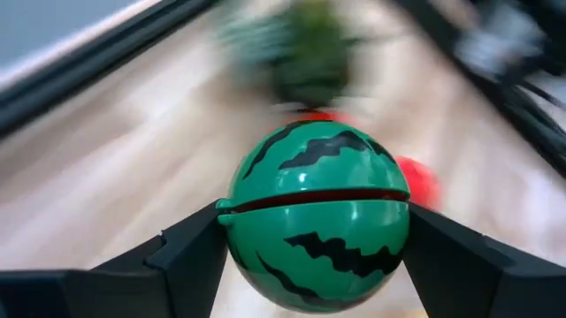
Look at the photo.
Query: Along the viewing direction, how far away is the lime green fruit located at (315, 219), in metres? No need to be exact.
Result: 0.07
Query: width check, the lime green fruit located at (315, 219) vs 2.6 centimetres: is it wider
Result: Yes
